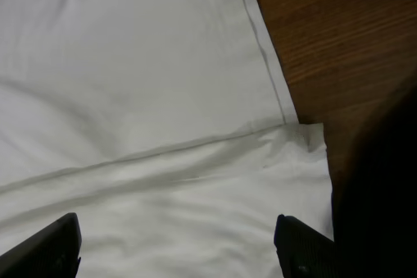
Where does the black garment at pixel [404, 171] sit laterally compared with the fingertips? (in millimeters)
147 mm to the right
The gripper should point straight at the hem at pixel [266, 60]. How far must it move in each in-plane direction? (in millimeters)
64 mm to the right, 34 mm up
Approach-axis distance from fingertips to the black garment at pixel [404, 171], please. (in millimeters)
Around 77 mm
Would a 59 mm advance of the TCP along its approach vector fall short of the hem at pixel [266, 60]? (yes/no)
Yes
